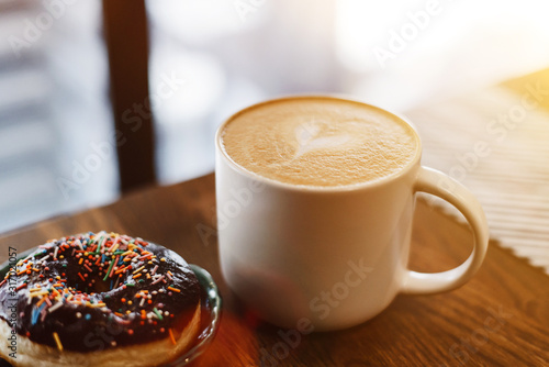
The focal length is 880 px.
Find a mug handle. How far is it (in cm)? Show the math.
Position in the image: (473, 219)
Endpoints: (444, 291), (456, 180)
Span in pixels = sqrt((456 - 444)**2 + (291 - 180)**2) = 112 px
True span ~ 5.0 cm
Distance from the camera = focal length * true span / span in pixels = 880 * 5.0 / 112 = 39.3 cm
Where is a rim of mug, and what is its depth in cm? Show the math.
Position in the image: (310, 186)
Endpoints: (215, 140), (419, 153)
Span in pixels = sqrt((419 - 215)**2 + (153 - 140)**2) = 204 px
True span ~ 9.0 cm
Distance from the camera = focal length * true span / span in pixels = 880 * 9.0 / 204 = 38.8 cm
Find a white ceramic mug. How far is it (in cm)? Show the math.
Position in the image: (329, 243)
Endpoints: (220, 245), (488, 238)
Span in pixels = sqrt((488 - 220)**2 + (245 - 238)**2) = 268 px
True span ~ 11.9 cm
Distance from the camera = focal length * true span / span in pixels = 880 * 11.9 / 268 = 39.1 cm
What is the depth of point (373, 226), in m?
0.39
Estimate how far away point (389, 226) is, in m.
0.39
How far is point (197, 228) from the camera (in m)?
0.49
